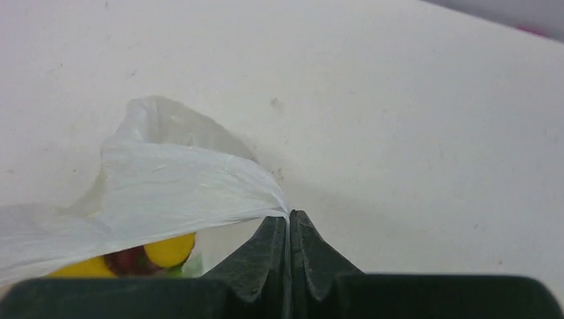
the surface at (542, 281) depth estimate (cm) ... 38.4
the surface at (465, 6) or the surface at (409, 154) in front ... surface at (409, 154)
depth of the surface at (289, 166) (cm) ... 43.6
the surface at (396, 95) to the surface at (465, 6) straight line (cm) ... 20.4
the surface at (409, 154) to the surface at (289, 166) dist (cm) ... 15.0
